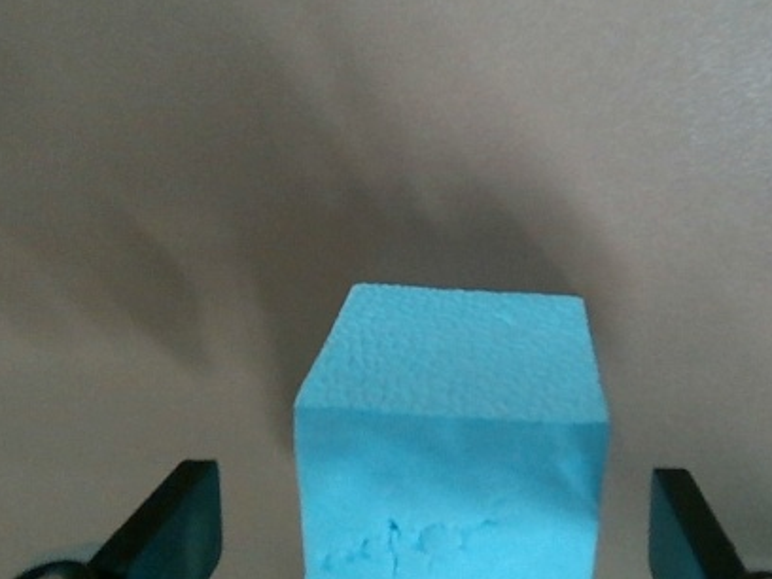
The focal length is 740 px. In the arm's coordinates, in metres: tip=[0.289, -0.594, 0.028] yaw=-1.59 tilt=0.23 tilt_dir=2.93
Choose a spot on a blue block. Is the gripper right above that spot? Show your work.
Blue block: pixel (453, 475)
Where the gripper would land: (436, 504)
Error right in the picture: about 0.006 m
Error up in the picture: about 0.028 m
Picture right, in the arm's axes = (cos(yaw), sin(yaw)) = (cos(-1.59), sin(-1.59)) = (-0.019, -1.000)
Picture up, in the arm's axes = (-sin(yaw), cos(yaw)) = (1.000, -0.019)
Move = error right * picture right + error up * picture up = 0.006 * (-0.019, -1.000) + 0.028 * (1.000, -0.019) = (0.028, -0.007) m
Target = tip + move = (0.289, -0.594) + (0.028, -0.007) = (0.317, -0.601) m
Length of the move = sqrt(0.028^2 + (-0.007)^2) = 0.029 m
Lined up (within 0.02 m)? 0.029 >= 0.02, so no
